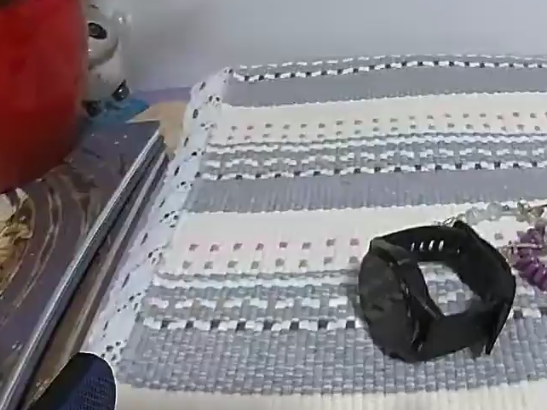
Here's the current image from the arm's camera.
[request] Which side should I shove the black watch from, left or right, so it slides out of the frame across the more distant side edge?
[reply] right
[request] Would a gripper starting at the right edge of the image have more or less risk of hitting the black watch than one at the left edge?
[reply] more
